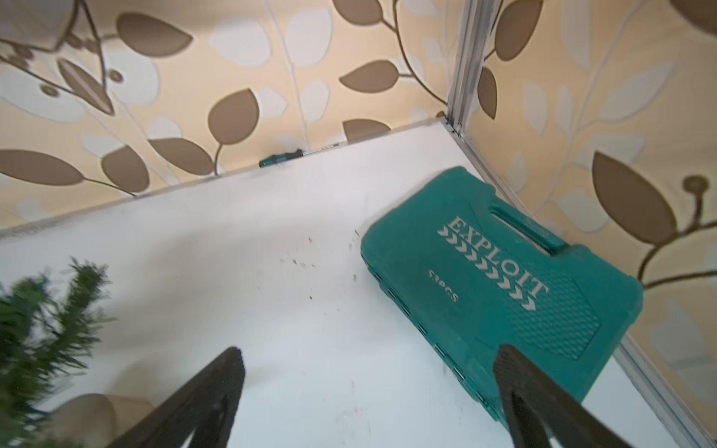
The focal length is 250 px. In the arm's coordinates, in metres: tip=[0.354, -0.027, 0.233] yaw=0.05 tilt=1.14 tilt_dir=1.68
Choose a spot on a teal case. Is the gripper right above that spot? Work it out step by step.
Teal case: pixel (489, 283)
Going straight down, the gripper lands at: (390, 409)
Gap right in the image: about 0.114 m
Gap up in the image: about 0.100 m
Image right, in the arm's axes = (cos(yaw), sin(yaw)) = (cos(0.05), sin(0.05)) = (0.999, 0.050)
Image up, in the arm's axes = (-sin(yaw), cos(yaw)) = (-0.050, 0.999)
Move = gap right * image right + gap up * image up = 0.114 * (0.999, 0.050) + 0.100 * (-0.050, 0.999) = (0.109, 0.106) m
Target = tip + move = (0.354, -0.027) + (0.109, 0.106) = (0.463, 0.079) m
Distance to move = sqrt(0.109^2 + 0.106^2) = 0.152 m
Lined up (within 0.02 m)? 0.152 >= 0.02, so no
